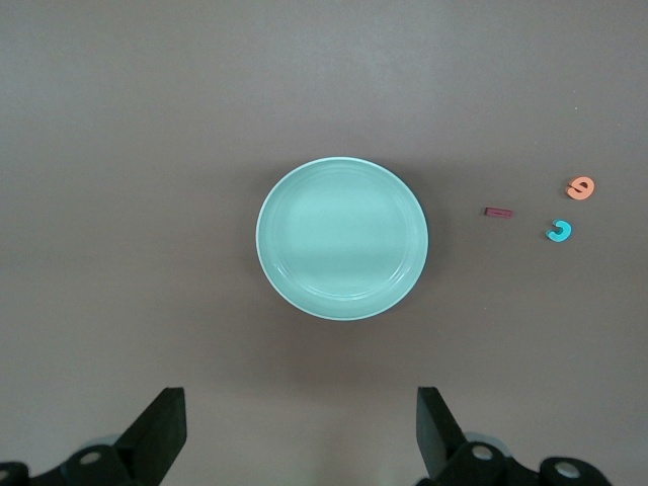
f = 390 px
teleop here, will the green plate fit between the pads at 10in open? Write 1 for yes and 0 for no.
1
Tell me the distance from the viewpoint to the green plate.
18.3in from the camera.
